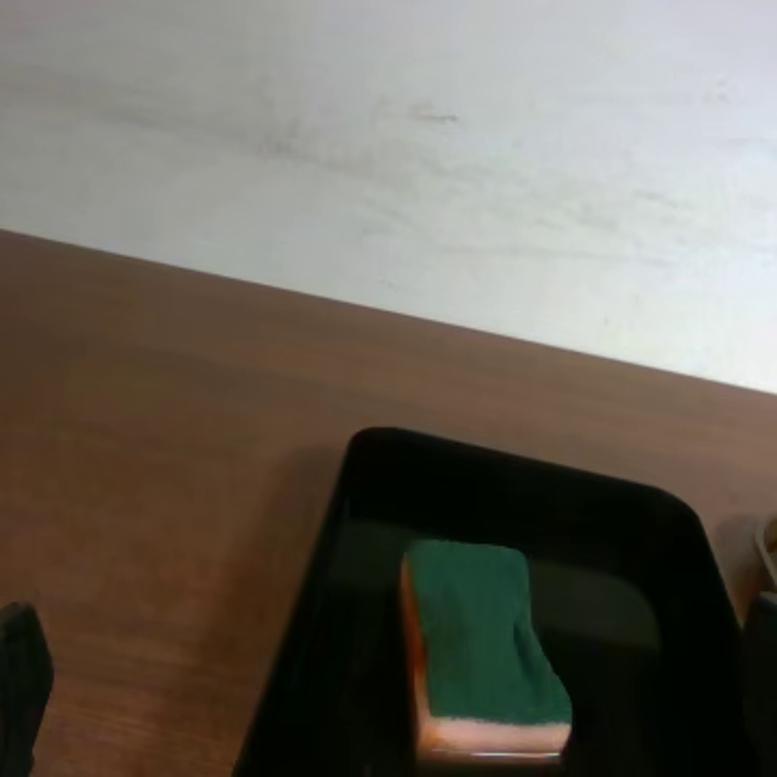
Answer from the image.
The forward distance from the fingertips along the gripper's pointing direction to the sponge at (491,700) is 11.3cm.
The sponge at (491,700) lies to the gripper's right.
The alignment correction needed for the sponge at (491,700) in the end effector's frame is 3.5cm to the right and 14.7cm down.
